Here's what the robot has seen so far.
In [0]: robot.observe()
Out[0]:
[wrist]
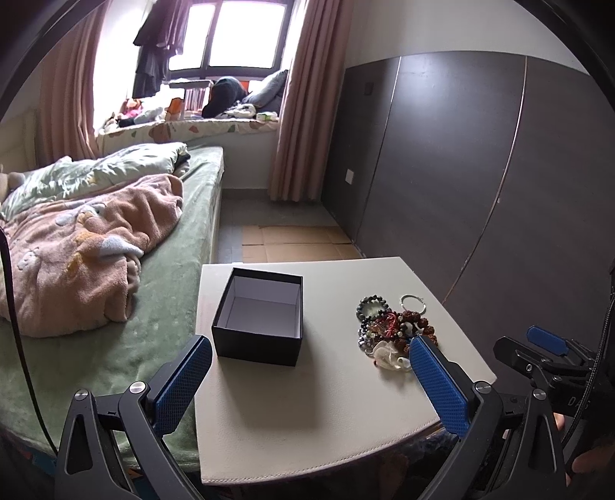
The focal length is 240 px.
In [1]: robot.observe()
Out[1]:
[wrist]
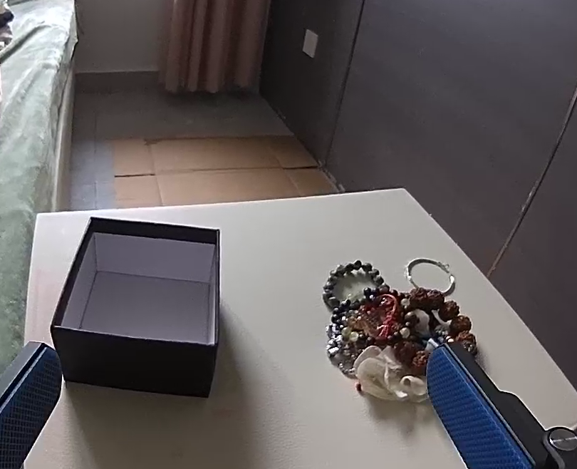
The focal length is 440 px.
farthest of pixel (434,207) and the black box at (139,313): pixel (434,207)
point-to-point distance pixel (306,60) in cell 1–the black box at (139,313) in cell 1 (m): 1.349
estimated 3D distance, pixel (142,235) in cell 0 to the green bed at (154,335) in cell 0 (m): 0.232
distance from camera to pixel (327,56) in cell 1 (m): 1.343
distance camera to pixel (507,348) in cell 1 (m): 0.357
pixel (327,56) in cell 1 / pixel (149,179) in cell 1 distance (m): 0.688
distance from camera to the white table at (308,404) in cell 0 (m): 0.238
